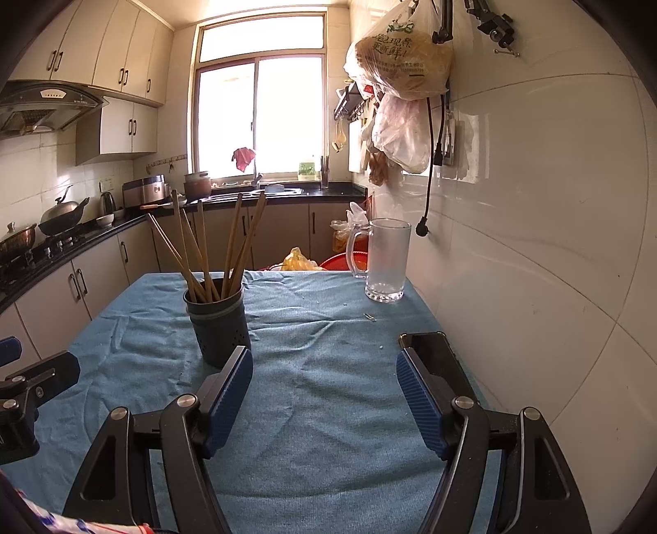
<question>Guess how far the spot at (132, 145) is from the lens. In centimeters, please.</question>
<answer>126.7 centimeters.</answer>
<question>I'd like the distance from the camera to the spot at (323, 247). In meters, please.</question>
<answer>1.551 meters.</answer>
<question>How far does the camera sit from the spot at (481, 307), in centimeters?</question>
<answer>43.9 centimeters.</answer>
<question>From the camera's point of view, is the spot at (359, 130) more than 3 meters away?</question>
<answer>Nope.</answer>
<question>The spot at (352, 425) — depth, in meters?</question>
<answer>0.244 meters.</answer>
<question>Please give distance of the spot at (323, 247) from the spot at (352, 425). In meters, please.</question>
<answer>1.361 meters.</answer>
